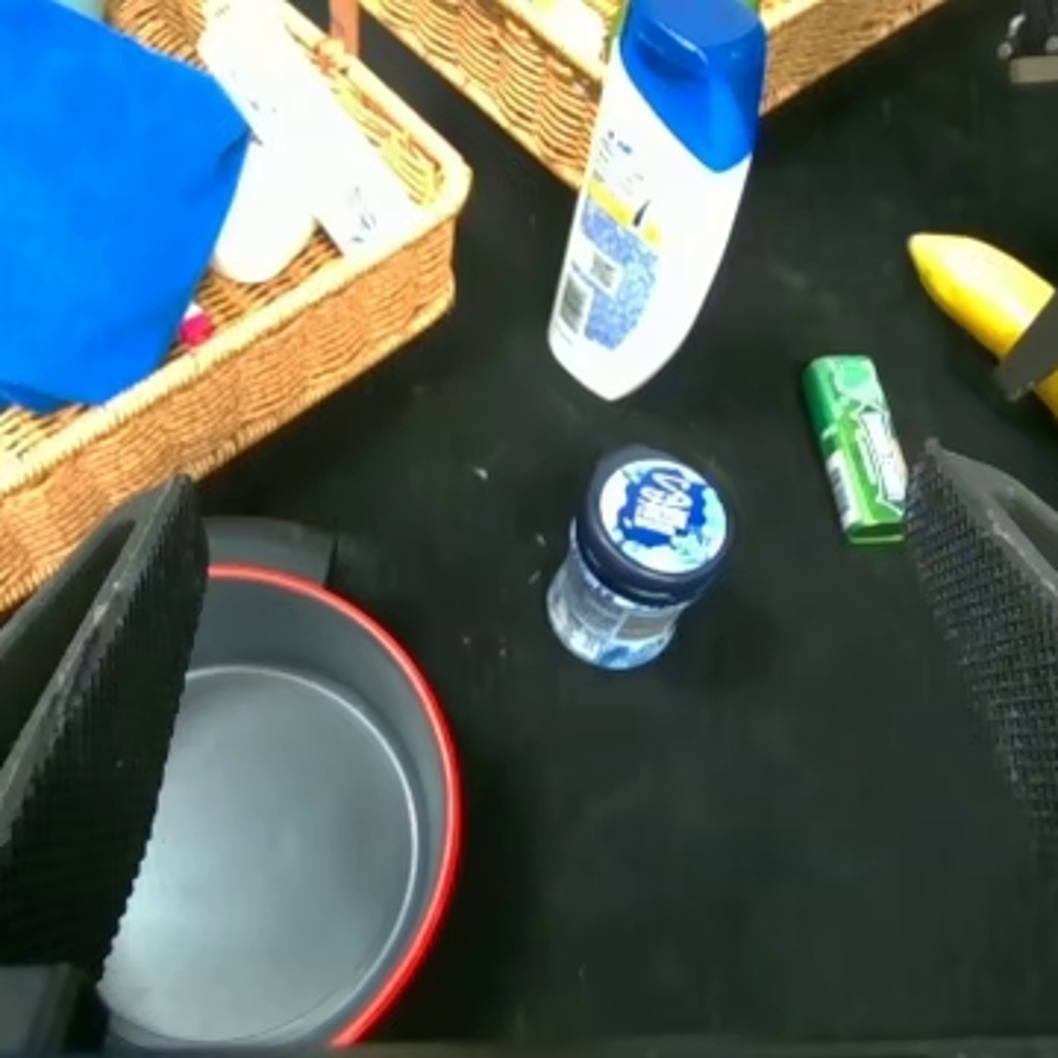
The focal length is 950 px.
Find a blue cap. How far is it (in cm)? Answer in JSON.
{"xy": [662, 57], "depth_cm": 28.2}
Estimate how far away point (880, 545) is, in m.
0.389
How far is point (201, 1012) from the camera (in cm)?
28.9
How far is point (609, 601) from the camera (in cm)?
30.8
